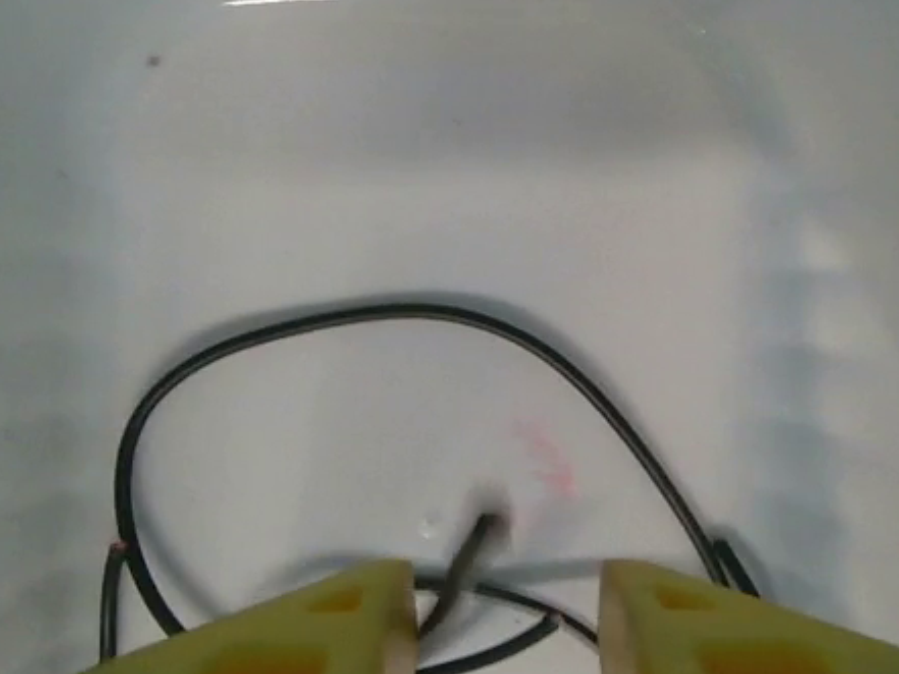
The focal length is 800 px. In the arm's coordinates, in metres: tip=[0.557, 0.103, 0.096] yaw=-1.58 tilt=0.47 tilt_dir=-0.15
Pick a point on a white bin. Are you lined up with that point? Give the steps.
White bin: at (667, 84)
Where the gripper would land: (480, 474)
Gap right in the image: about 0.038 m
Gap up in the image: about 0.079 m
Image right, in the arm's axes = (cos(yaw), sin(yaw)) = (cos(-1.58), sin(-1.58)) = (-0.009, -1.000)
Image up, in the arm's axes = (-sin(yaw), cos(yaw)) = (1.000, -0.009)
Move = gap right * image right + gap up * image up = 0.038 * (-0.009, -1.000) + 0.079 * (1.000, -0.009) = (0.079, -0.039) m
Target = tip + move = (0.557, 0.103) + (0.079, -0.039) = (0.636, 0.064) m
Distance to move = sqrt(0.079^2 + (-0.039)^2) = 0.088 m
Lined up (within 0.02 m)? 0.088 >= 0.02, so no
